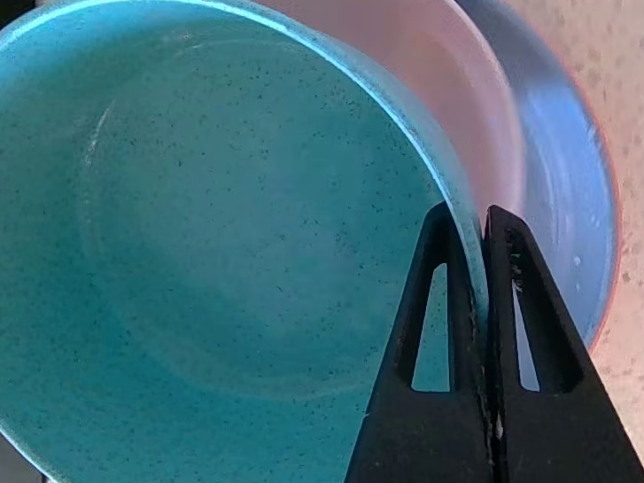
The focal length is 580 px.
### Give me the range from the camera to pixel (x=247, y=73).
Looks like 0.188 metres.

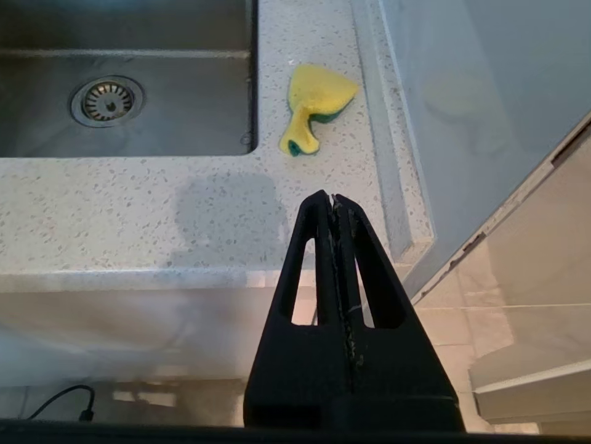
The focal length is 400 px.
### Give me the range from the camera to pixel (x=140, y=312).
Looks like 0.338 metres.

